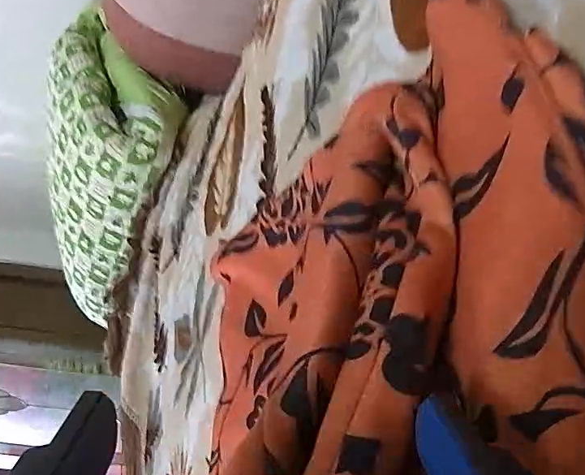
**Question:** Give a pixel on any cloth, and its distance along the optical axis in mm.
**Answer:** (422, 338), 133mm

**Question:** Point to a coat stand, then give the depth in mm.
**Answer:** no coat stand in view

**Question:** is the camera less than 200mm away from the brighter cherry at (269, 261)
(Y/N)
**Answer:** not in view

